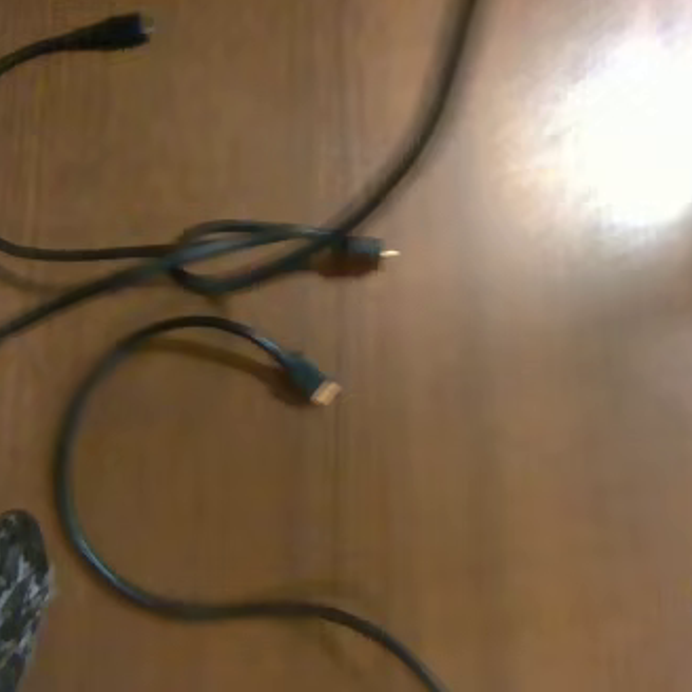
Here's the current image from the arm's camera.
> How far should you strafe to line up with the small plug @ (313,385)?
1) right 3.7cm 2) left 3.7cm
2
